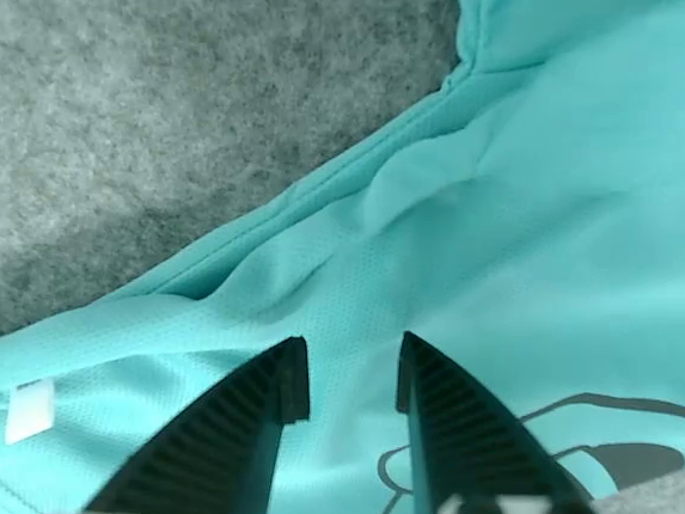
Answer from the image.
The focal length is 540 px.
how far away is the surface at (654, 96) from the camera in this shot
In centimeters, please.
11.6
Estimate how far from the lens the surface at (496, 136) is. In centimeters, please.
12.0
How much distance lies between the surface at (654, 96) and the surface at (427, 336), point to point? In centimeters, please.
7.5
What's the range from the camera to the surface at (226, 118)? In centimeters, please.
12.8
Tell me: the surface at (427, 336) or the surface at (627, 13), which is nearer the camera?
surface at (627, 13)
is the surface at (135, 323) closer than 20 centimeters to the camera
Answer yes or no.
Yes.
Report the depth value at the surface at (354, 176). In centimeters, please.
12.8
